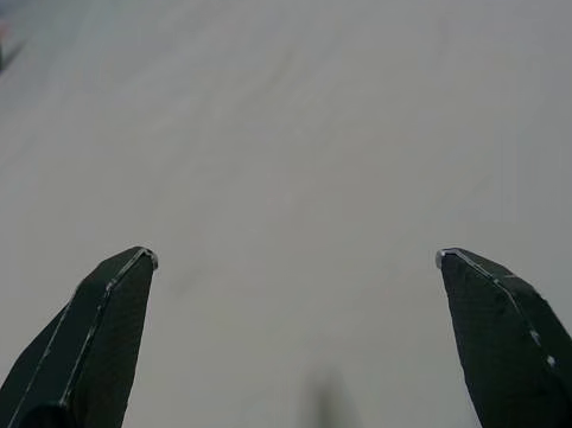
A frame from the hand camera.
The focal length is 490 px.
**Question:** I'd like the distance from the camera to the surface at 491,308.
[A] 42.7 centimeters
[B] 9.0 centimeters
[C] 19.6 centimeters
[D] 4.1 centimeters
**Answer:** [B] 9.0 centimeters

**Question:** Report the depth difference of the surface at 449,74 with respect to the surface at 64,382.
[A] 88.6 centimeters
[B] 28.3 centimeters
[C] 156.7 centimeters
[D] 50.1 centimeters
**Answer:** [B] 28.3 centimeters

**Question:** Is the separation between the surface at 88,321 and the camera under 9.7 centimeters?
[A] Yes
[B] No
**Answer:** [A] Yes

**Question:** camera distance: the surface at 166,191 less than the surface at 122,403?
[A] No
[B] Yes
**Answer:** [A] No

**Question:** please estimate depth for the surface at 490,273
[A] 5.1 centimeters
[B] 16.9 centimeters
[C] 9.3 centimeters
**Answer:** [C] 9.3 centimeters

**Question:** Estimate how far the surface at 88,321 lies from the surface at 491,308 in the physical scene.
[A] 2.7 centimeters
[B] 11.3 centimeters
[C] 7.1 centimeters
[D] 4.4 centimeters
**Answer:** [C] 7.1 centimeters

